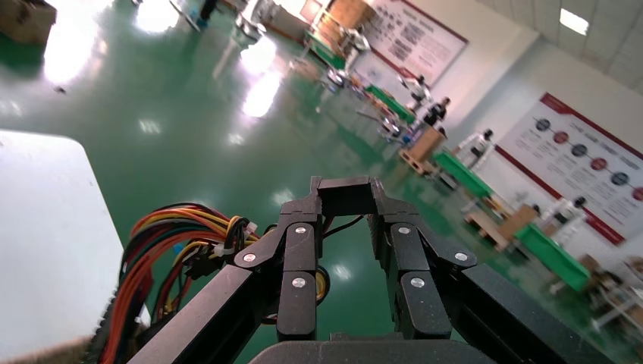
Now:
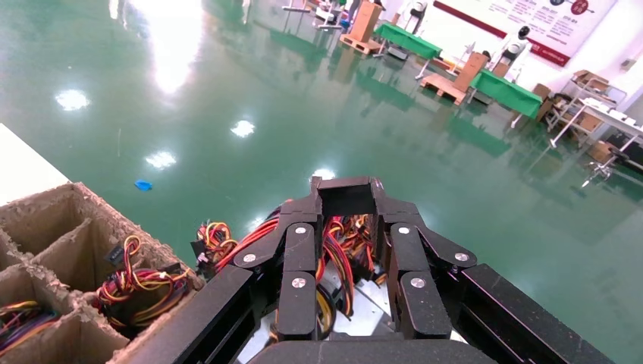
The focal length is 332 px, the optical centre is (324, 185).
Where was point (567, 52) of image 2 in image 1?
[622, 233]
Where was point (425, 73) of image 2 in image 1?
[472, 208]
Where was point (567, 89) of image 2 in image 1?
[618, 271]
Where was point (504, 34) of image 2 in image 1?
[559, 196]
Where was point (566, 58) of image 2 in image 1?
[621, 239]
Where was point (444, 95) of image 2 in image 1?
[486, 237]
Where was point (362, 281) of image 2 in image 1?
out of view
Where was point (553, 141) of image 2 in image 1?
[596, 323]
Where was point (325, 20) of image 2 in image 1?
[390, 132]
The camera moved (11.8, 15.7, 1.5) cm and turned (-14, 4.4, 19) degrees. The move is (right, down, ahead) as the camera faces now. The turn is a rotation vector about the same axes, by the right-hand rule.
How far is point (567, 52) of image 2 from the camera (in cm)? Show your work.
Match in image 1: (622, 233)
Lens distortion: small
With the camera's turn undone = (622, 233) rotated by (14, -4.4, -19) degrees = (573, 60)
Shift in y = 60 − 52 = 8 px, too small to triangulate
Estimated depth ≈ 566.0 cm
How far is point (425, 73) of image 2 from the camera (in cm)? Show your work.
Match in image 1: (472, 208)
Lens distortion: small
With the camera's turn undone = (472, 208) rotated by (14, -4.4, -19) degrees = (433, 82)
Shift in y = 82 − 73 = 9 px, too small to triangulate
Estimated depth ≈ 571.5 cm
